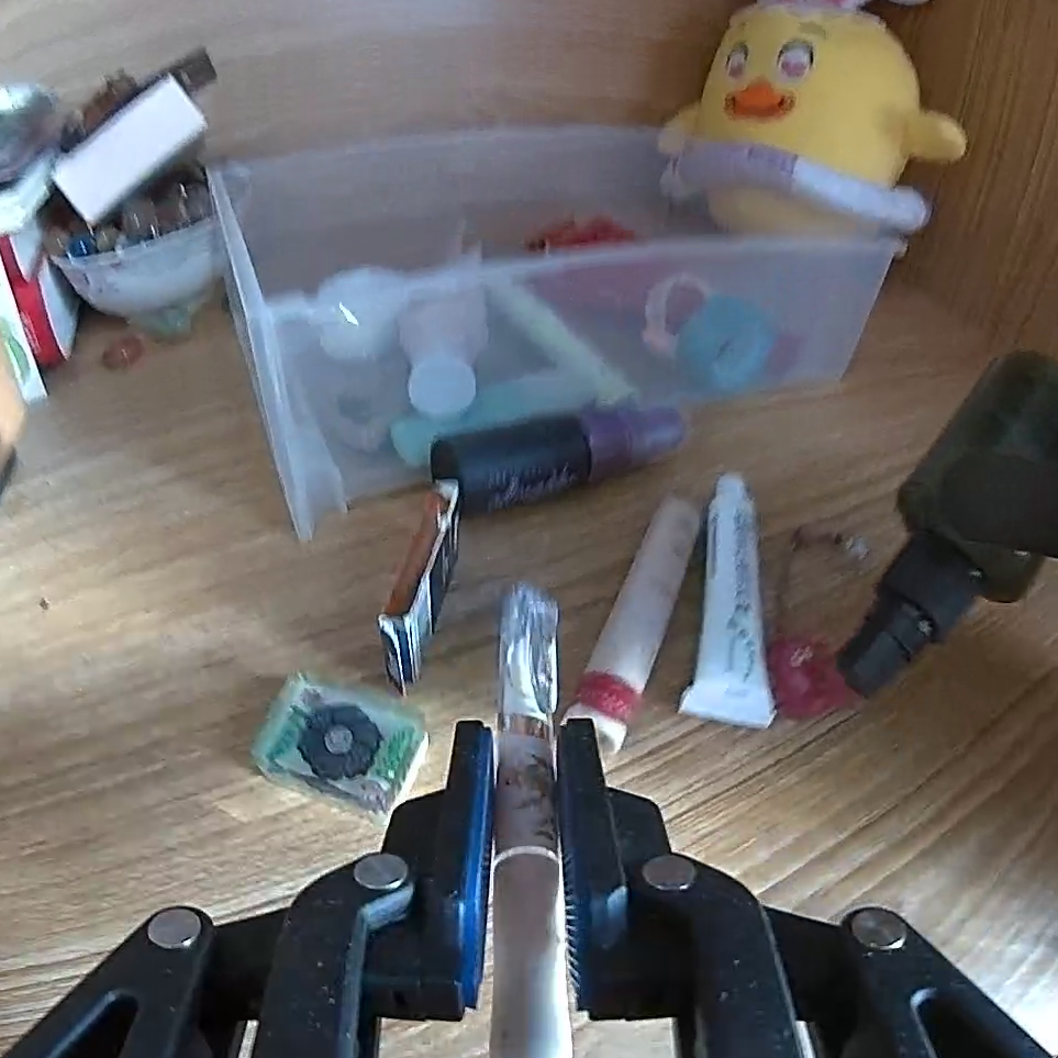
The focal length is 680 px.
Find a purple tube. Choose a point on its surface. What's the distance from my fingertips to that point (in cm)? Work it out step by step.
Where the fingertips would meet: at (527, 749), depth ≈ 13.1 cm
Purple tube: at (519, 464), depth ≈ 19.0 cm
Forward = object depth - fingertip depth = 19.0 - 13.1 = 5.9 cm
Right of the fingertips ≈ -0.2 cm
Down from the fingertips ≈ -6.6 cm
Distance = √(forward² + right² + down²) = √(5.9² + (-0.2)² + (-6.6)²) = 8.9 cm
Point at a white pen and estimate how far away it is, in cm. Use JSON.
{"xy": [531, 994], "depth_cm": 8.0}
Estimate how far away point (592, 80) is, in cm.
35.6
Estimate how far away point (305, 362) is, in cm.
15.8
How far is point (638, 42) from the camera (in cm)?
34.3
